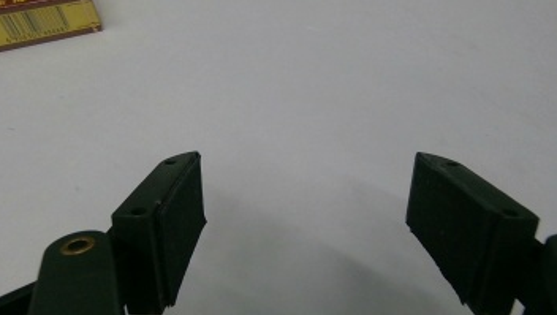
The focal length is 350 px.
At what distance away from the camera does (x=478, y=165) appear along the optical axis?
0.15 meters

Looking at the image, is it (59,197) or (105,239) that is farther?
(59,197)

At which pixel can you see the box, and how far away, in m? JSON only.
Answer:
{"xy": [11, 8], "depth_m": 0.184}

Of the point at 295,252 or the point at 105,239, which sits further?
the point at 295,252

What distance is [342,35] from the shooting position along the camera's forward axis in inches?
8.26

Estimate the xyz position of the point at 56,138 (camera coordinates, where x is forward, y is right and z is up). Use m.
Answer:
(0.154, -0.100, 0.009)

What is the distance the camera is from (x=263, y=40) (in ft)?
0.67

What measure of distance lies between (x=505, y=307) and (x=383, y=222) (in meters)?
0.06

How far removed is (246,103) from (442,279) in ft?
0.37

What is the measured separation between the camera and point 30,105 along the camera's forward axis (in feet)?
0.55

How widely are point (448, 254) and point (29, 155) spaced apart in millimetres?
164

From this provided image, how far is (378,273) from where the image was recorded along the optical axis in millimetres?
116

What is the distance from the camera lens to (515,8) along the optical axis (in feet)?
0.77

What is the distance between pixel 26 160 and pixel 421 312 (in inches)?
6.49

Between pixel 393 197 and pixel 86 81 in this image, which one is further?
pixel 86 81

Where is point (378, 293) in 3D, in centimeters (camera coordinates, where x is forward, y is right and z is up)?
(11.1, 3.3, -4.4)

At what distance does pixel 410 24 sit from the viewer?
8.65 inches

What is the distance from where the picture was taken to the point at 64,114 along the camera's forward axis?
16.4 cm
